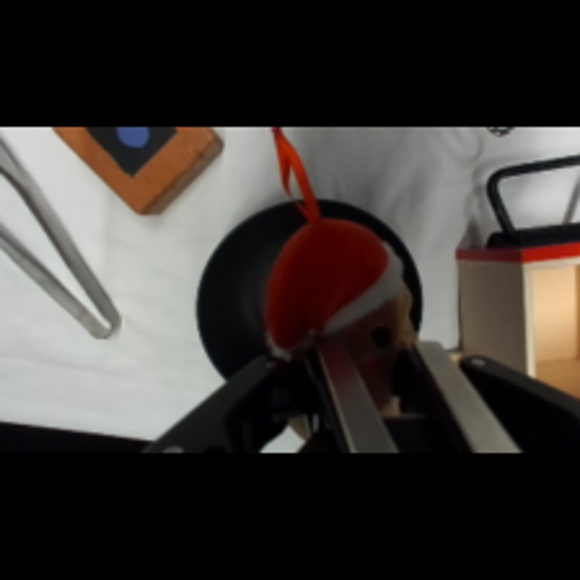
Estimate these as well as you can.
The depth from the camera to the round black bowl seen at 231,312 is 27 cm.
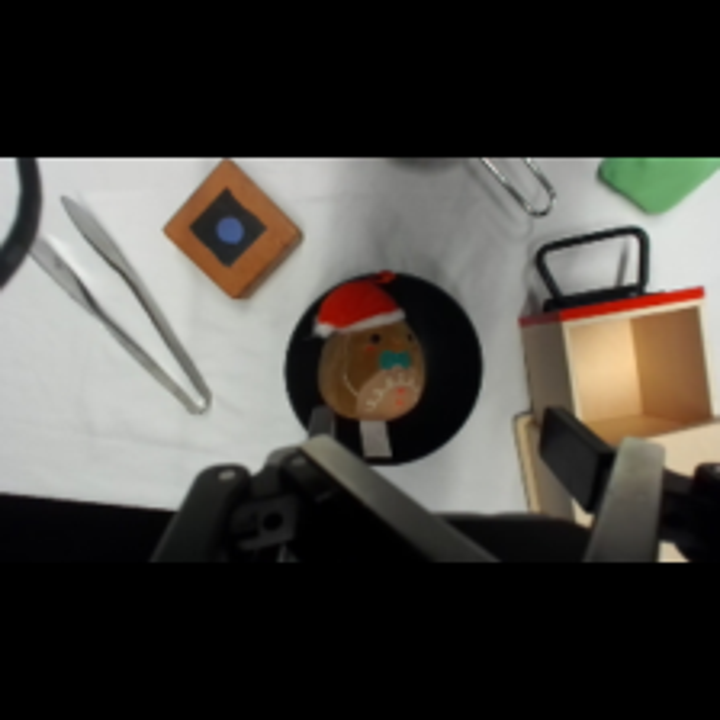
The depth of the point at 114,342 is 40 cm.
